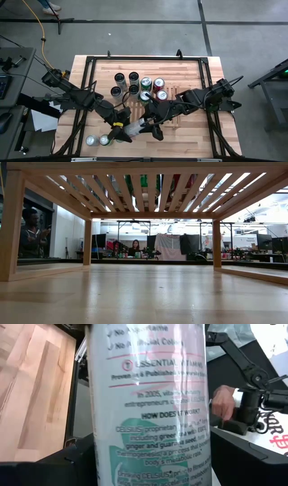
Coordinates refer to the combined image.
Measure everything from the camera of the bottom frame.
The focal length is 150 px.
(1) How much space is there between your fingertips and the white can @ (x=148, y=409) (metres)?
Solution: 0.053 m
